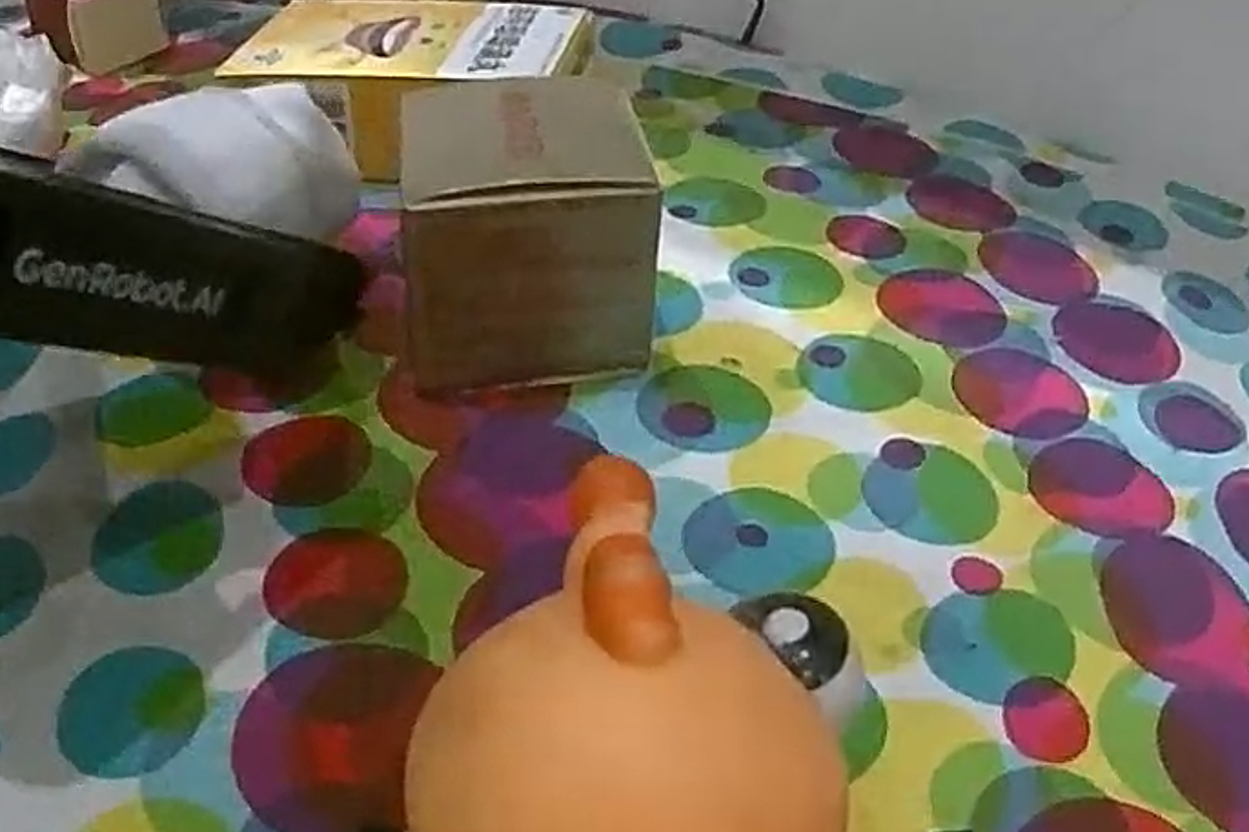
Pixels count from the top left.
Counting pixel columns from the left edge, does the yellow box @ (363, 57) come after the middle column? no
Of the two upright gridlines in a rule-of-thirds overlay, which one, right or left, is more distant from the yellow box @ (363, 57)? right
